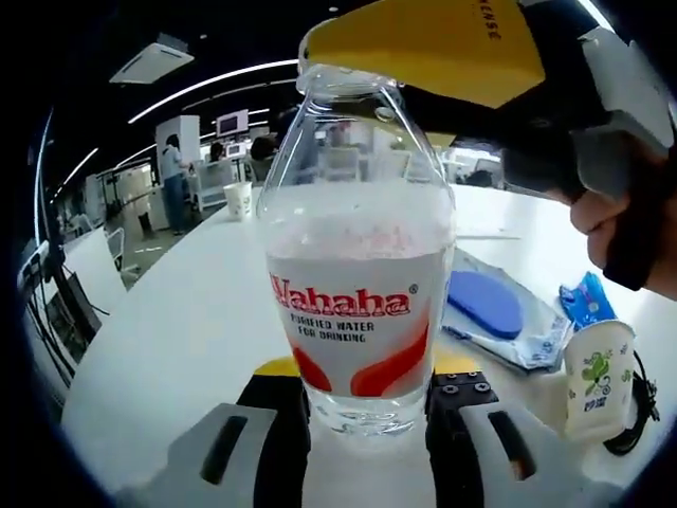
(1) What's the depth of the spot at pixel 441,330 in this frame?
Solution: Approximately 187 mm.
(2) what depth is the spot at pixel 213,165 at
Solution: Its depth is about 2013 mm.
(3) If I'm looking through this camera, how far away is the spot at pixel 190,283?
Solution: Estimated at 244 mm.
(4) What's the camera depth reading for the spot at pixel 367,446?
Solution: It's 101 mm away.
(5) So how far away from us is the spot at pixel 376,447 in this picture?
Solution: Roughly 100 mm.
